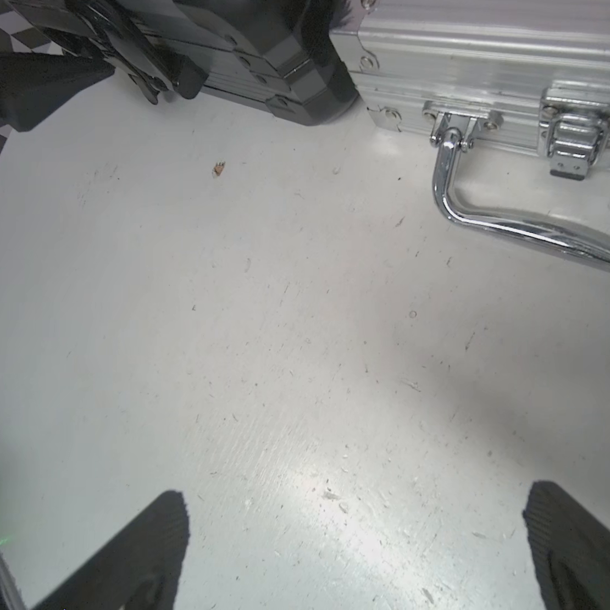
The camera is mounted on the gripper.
### How much do the fingers need to go left or right to get in line with the handle at 579,237? Tell me briefly.
Just about 10.2 cm to the right.

### How far away along the pointing direction is the handle at 579,237 from the gripper fingertips? Tell me briefly.
8.3 cm forward.

### Vertical offset of the handle at 579,237 w.r.t. gripper axis, end-effector frame. Tell me briefly.
Go 3.7 cm up.

